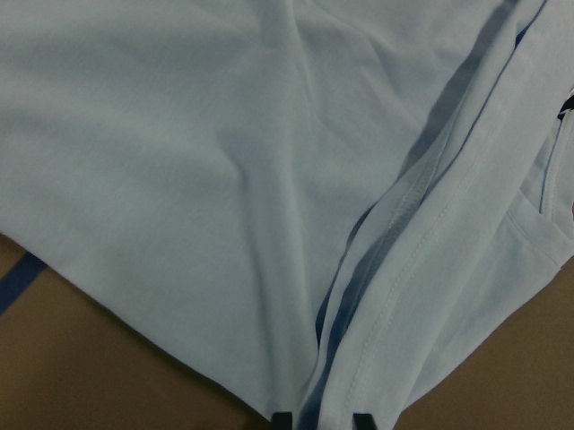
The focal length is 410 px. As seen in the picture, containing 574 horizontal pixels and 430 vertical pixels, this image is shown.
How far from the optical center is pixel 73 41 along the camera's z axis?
0.183 meters

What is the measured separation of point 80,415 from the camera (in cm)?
15.9

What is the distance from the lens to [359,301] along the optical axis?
0.194 m

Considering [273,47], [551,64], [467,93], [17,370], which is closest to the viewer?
[17,370]

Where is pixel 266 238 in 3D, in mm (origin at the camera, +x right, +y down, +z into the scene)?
(-10, 11, 189)

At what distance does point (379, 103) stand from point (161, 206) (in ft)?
0.411

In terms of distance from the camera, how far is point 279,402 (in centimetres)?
17.7

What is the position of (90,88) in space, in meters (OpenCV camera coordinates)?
(-0.086, -0.055, 0.181)

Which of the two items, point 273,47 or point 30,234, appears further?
point 273,47

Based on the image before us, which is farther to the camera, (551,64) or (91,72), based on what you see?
(551,64)

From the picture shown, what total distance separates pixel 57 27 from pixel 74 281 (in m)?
0.112

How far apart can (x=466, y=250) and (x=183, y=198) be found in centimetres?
14.5

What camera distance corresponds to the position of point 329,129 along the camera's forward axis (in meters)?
0.211

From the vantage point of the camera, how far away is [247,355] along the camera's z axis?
0.179 metres

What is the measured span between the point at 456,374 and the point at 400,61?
0.552ft

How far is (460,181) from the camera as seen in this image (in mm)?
221

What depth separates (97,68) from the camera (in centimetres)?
18.3

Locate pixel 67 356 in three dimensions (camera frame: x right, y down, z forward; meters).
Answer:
(-0.086, 0.056, 0.162)

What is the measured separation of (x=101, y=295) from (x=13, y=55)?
0.109 m

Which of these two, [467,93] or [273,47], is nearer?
[273,47]

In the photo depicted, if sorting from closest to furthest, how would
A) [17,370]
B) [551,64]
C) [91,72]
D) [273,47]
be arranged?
[17,370] → [91,72] → [273,47] → [551,64]

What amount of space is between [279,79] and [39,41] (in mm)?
107

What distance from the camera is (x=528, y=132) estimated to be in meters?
0.240
